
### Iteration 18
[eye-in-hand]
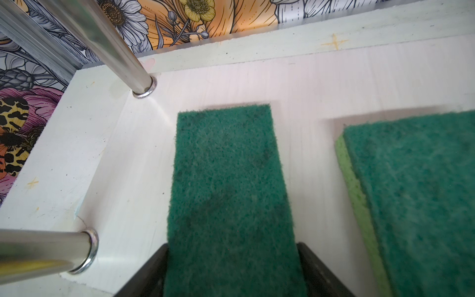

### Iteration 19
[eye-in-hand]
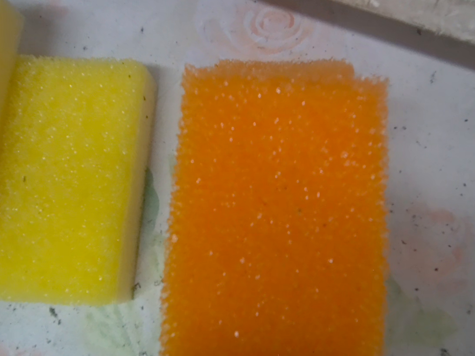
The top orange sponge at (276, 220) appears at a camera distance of 8.7 cm.
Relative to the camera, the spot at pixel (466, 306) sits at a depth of 12.7 cm.
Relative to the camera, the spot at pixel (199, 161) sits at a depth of 9.7 cm.
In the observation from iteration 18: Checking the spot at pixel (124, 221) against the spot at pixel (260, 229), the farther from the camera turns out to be the spot at pixel (124, 221).
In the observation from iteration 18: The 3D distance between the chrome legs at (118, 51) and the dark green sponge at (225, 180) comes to 15.3 cm.
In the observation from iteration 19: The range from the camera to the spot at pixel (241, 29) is 19.2 cm.
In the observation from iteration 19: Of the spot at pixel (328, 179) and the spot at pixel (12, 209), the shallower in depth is the spot at pixel (328, 179).
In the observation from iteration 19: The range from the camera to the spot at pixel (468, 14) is 10.9 cm.
